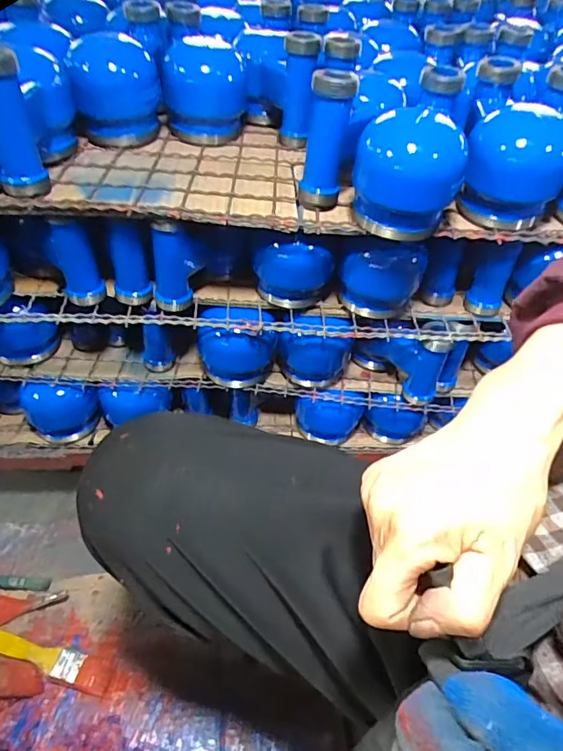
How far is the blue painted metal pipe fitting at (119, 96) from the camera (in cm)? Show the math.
Edges: (111, 31), (111, 147)
True size ≈ 12.9 cm
Size in pixels = 147 - 31 = 116 px
Focal length ≈ 500 px
Depth = focal length * true size / size in pixels = 500 * 12.9 / 116 = 55.6 cm
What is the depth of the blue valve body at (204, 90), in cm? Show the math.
Edges: (204, 35), (204, 145)
True size ≈ 12.9 cm
Size in pixels = 145 - 35 = 110 px
Depth = focal length * true size / size in pixels = 500 * 12.9 / 110 = 58.6 cm
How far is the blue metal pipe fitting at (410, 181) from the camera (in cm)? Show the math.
Edges: (410, 107), (410, 241)
True size ≈ 12.1 cm
Size in pixels = 241 - 107 = 134 px
Depth = focal length * true size / size in pixels = 500 * 12.1 / 134 = 45.1 cm
